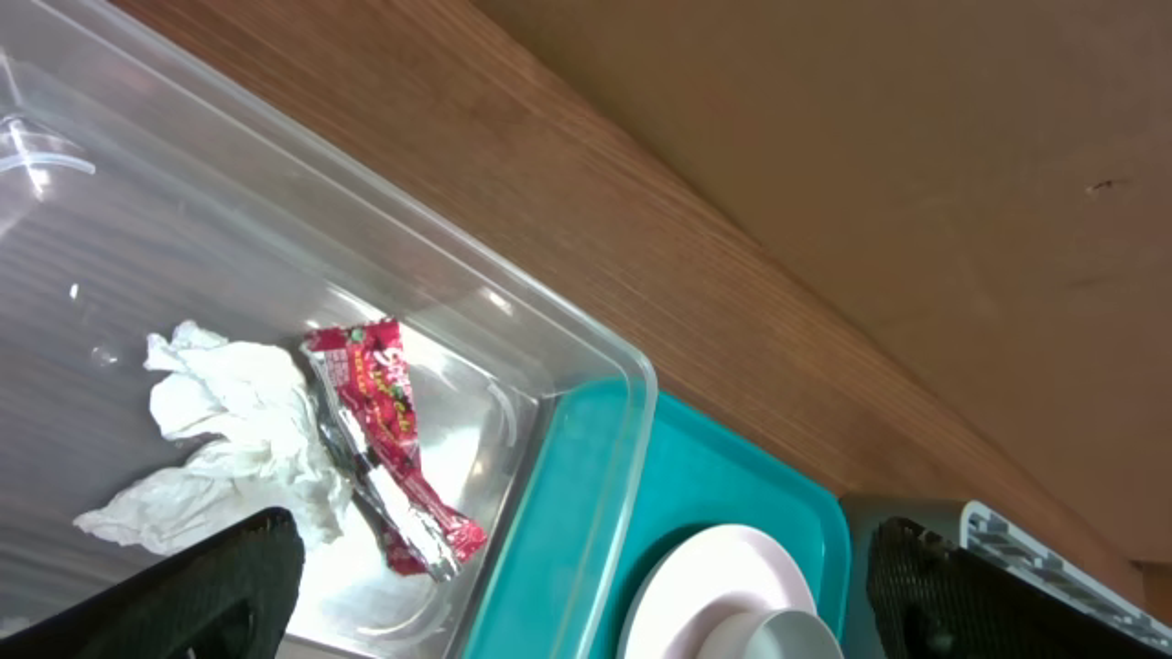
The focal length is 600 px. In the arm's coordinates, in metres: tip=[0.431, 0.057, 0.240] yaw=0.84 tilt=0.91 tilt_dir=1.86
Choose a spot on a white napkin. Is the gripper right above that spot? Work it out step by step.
White napkin: pixel (233, 396)
Going straight down, the gripper lands at: (313, 513)
Offset right in the picture ≈ -0.040 m
Offset up in the picture ≈ 0.051 m
Picture right, in the arm's axes = (cos(yaw), sin(yaw)) = (cos(0.84), sin(0.84)) = (0.667, 0.745)
Picture up, in the arm's axes = (-sin(yaw), cos(yaw)) = (-0.745, 0.667)
Move = offset right × picture right + offset up × picture up = -0.040 × (0.667, 0.745) + 0.051 × (-0.745, 0.667) = (-0.065, 0.004) m
New position = tip + move = (0.431, 0.057) + (-0.065, 0.004) = (0.366, 0.061) m
Distance to move = √((-0.065)² + 0.004²) = 0.065 m
Lined up (within 0.02 m)? 0.065 ≥ 0.02, so no
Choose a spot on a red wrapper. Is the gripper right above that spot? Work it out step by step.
Red wrapper: pixel (359, 348)
Going straight down, the gripper lands at: (313, 513)
Offset right in the picture ≈ 0.010 m
Offset up in the picture ≈ 0.079 m
Picture right, in the arm's axes = (cos(yaw), sin(yaw)) = (cos(0.84), sin(0.84)) = (0.667, 0.745)
Picture up, in the arm's axes = (-sin(yaw), cos(yaw)) = (-0.745, 0.667)
Move = offset right × picture right + offset up × picture up = 0.010 × (0.667, 0.745) + 0.079 × (-0.745, 0.667) = (-0.052, 0.060) m
New position = tip + move = (0.431, 0.057) + (-0.052, 0.060) = (0.379, 0.117) m
Distance to move = √((-0.052)² + 0.060²) = 0.079 m
Lined up (within 0.02 m)? 0.079 ≥ 0.02, so no
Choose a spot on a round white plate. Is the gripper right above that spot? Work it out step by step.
Round white plate: pixel (726, 575)
Going straight down, the gripper lands at: (313, 513)
Offset right in the picture ≈ 0.281 m
Offset up in the picture ≈ -0.042 m
Picture right, in the arm's axes = (cos(yaw), sin(yaw)) = (cos(0.84), sin(0.84)) = (0.667, 0.745)
Picture up, in the arm's axes = (-sin(yaw), cos(yaw)) = (-0.745, 0.667)
Move = offset right × picture right + offset up × picture up = 0.281 × (0.667, 0.745) + (-0.042) × (-0.745, 0.667) = (0.219, 0.181) m
New position = tip + move = (0.431, 0.057) + (0.219, 0.181) = (0.650, 0.238) m
Distance to move = √(0.219² + 0.181²) = 0.284 m
Lined up (within 0.02 m)? 0.284 ≥ 0.02, so no
